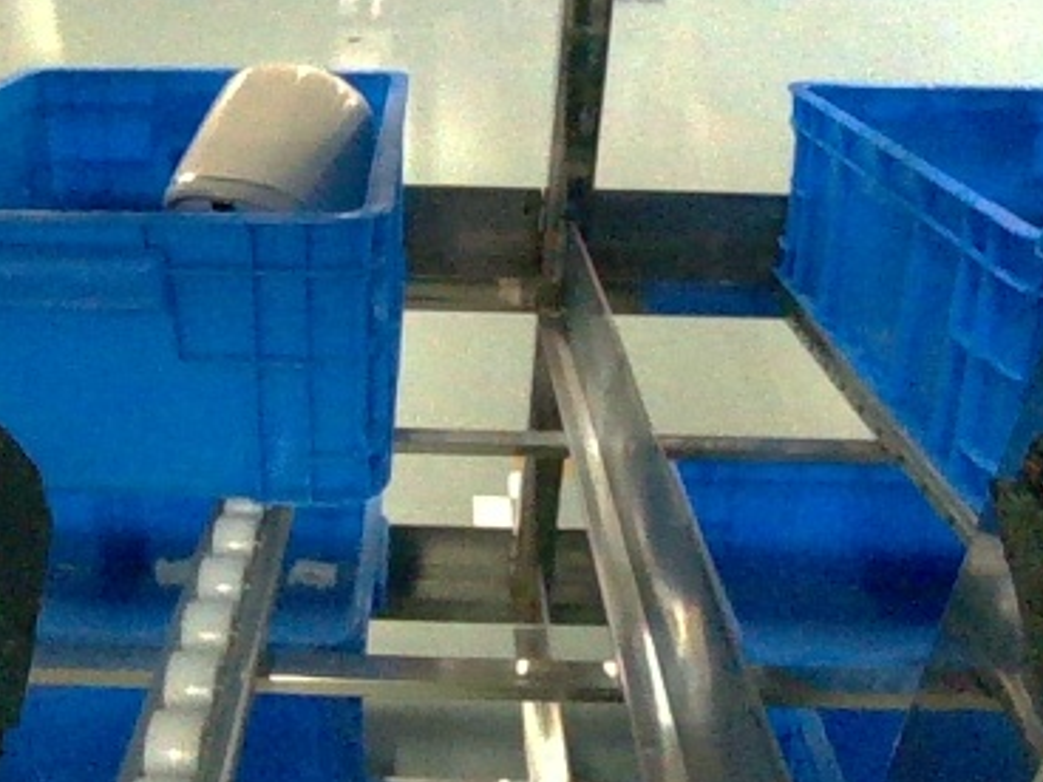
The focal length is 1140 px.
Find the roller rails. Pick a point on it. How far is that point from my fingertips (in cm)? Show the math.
Where the fingertips would meet: pixel (534, 494), depth ≈ 10.0 cm
Roller rails: pixel (194, 698), depth ≈ 48.2 cm
Ahead = object depth − fingertip depth = 48.2 − 10.0 = 38.2 cm
Right of the fingertips ≈ -11.1 cm
Down from the fingertips ≈ 17.4 cm
Straight-line distance = √(ahead² + right² + down²) = √(38.2² + (-11.1)² + 17.4²) = 43.4 cm
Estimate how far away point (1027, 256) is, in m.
0.556
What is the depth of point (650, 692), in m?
0.501
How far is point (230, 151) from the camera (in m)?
0.839
